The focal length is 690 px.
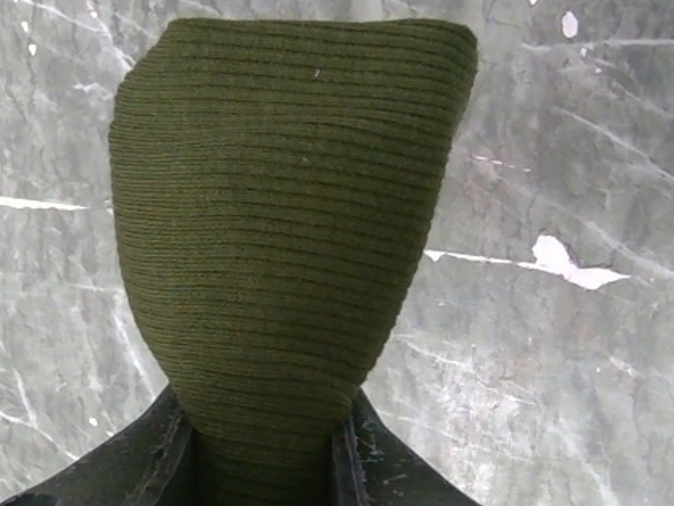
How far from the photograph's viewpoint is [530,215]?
25.5 cm

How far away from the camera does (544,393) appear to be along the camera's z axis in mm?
259

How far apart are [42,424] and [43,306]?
0.06m

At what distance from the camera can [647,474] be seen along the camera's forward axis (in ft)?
0.82

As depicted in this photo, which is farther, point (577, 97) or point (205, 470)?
point (577, 97)

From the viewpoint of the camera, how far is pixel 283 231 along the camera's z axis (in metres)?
0.11

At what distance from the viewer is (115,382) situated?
31.4 centimetres

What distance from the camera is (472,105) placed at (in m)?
0.26

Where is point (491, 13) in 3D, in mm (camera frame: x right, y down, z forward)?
(55, -85, 253)

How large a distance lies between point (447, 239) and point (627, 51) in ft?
0.29

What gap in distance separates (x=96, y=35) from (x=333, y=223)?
237mm

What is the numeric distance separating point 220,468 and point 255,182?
45mm

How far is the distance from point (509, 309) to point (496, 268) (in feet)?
0.05

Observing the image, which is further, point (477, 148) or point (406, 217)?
point (477, 148)

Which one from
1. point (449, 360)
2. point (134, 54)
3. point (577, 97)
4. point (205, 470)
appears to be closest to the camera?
point (205, 470)

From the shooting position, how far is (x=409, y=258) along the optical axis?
0.371ft

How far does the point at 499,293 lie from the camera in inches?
10.26

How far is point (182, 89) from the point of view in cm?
11.2

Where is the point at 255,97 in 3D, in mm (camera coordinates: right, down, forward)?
(-13, -24, 109)

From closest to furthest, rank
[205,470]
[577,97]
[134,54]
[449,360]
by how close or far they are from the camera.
1. [205,470]
2. [577,97]
3. [449,360]
4. [134,54]

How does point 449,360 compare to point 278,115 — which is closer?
point 278,115

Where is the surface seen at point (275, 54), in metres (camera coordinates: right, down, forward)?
(-0.010, -0.031, 0.110)
